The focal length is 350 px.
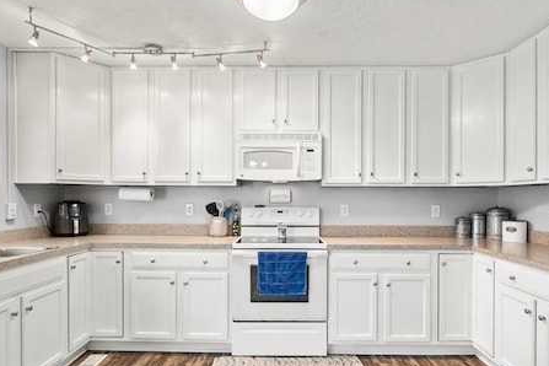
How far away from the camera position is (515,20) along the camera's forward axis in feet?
7.84

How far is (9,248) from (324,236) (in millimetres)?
2560

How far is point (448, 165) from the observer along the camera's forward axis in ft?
10.4

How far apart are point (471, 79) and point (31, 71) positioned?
3.67 metres

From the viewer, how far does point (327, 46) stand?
281 cm

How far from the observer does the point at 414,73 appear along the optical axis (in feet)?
10.6

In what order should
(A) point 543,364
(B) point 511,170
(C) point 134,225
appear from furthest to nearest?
(C) point 134,225
(B) point 511,170
(A) point 543,364

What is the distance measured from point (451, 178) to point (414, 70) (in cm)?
102

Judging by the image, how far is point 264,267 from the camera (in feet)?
9.10

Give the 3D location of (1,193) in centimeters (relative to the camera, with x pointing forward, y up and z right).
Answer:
(286, -9, -215)

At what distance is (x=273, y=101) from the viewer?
327cm

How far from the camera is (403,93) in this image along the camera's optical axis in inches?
127

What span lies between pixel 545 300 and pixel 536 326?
7.8 inches

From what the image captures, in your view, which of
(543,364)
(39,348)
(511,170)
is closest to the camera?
(543,364)

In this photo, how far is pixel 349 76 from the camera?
325 cm

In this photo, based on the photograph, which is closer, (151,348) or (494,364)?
(494,364)

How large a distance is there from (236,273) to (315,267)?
641mm

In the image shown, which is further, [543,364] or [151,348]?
[151,348]

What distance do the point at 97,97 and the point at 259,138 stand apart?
1496 mm

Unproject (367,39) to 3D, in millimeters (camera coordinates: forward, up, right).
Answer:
(2700, 1050, 695)

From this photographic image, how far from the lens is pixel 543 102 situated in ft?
8.09

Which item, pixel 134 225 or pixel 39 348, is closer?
pixel 39 348

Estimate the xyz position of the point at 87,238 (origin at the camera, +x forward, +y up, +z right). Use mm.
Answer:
(3151, -503, -1649)
